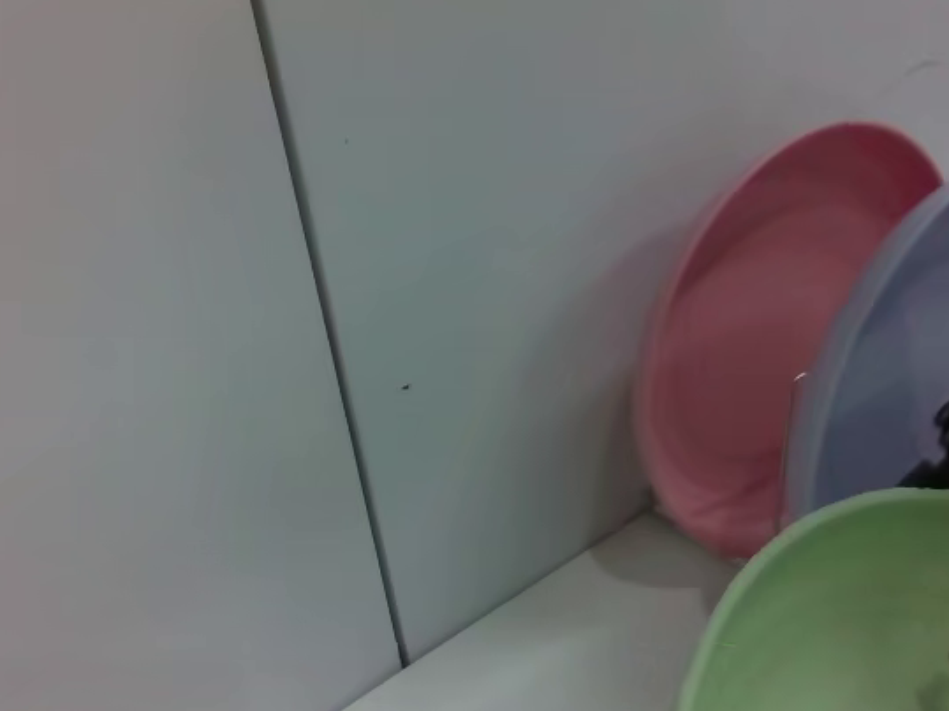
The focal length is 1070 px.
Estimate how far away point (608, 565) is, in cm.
52.6
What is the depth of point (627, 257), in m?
0.483
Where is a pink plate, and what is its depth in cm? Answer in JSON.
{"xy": [770, 335], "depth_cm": 51.0}
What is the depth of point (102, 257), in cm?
34.0
